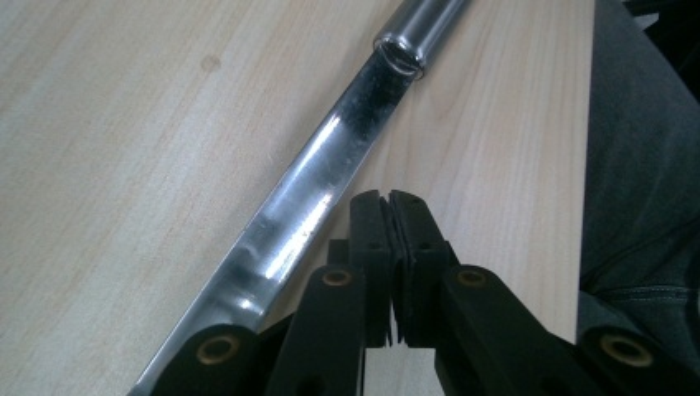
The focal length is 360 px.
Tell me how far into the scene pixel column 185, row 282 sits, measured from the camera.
Depth: 9.6 centimetres.

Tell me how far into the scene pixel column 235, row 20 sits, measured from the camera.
Depth: 12.3 centimetres.

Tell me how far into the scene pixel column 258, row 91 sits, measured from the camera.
Depth: 11.8 centimetres.

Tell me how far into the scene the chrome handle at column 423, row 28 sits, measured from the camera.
Depth: 12.9 centimetres.

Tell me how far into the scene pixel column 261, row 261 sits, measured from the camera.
Depth: 8.6 centimetres.

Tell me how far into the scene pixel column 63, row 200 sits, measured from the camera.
Depth: 9.2 centimetres.

